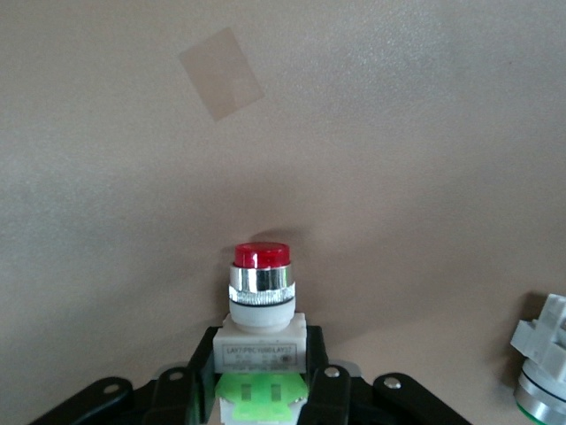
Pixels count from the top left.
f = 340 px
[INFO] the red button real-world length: 23 millimetres
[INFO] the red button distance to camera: 143 millimetres
